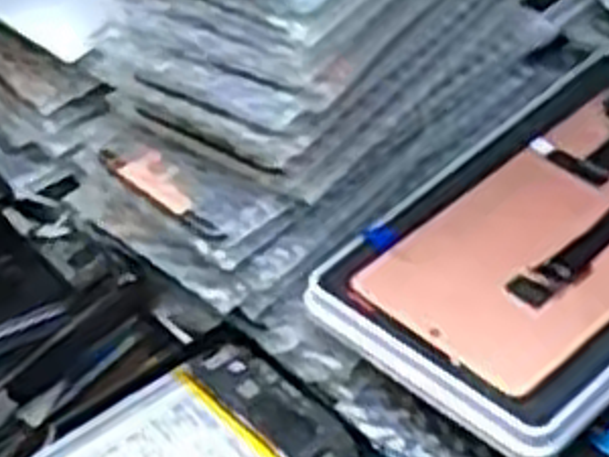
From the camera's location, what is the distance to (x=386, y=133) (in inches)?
19.08

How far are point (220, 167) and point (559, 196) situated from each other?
12.3cm

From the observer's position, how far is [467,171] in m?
0.504

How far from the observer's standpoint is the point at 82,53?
0.480 meters

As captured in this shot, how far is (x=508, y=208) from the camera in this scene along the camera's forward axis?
0.490m

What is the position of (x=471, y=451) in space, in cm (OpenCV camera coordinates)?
(5.6, 7.5, 46.4)

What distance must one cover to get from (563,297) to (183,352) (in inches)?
5.25

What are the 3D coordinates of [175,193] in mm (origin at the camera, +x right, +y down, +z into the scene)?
(-46, -12, 467)

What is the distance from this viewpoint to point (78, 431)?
45.7 cm

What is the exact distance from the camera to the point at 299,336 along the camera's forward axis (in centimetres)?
48.0

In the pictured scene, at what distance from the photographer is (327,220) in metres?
0.481

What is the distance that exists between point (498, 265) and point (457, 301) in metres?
0.022

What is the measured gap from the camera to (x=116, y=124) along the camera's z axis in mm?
495

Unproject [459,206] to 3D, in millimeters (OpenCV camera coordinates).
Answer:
(56, -8, 492)

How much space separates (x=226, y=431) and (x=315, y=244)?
7.4 centimetres

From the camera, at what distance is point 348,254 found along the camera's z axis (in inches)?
18.57

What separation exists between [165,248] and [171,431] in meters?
0.069

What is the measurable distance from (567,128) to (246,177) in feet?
0.432
